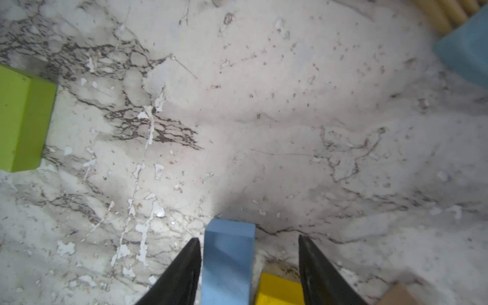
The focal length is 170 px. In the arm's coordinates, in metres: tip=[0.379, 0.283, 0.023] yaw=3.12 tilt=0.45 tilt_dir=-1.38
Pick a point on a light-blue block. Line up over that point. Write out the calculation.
Light-blue block: pixel (229, 236)
Spot straight below the gripper: (246, 248)
Error right in the picture ≈ -0.009 m
Error up in the picture ≈ 0.007 m
Picture right, in the arm's axes = (cos(yaw), sin(yaw)) = (cos(3.12), sin(3.12)) = (-1.000, 0.022)
Picture up, in the arm's axes = (-sin(yaw), cos(yaw)) = (-0.022, -1.000)
Move = error right * picture right + error up * picture up = -0.009 * (-1.000, 0.022) + 0.007 * (-0.022, -1.000) = (0.009, -0.007) m
Target = tip + move = (0.379, 0.283) + (0.009, -0.007) = (0.388, 0.276) m
Length of the move = sqrt(0.009^2 + (-0.007)^2) = 0.011 m
Lined up already (within 0.02 m)? 0.011 < 0.02, so yes
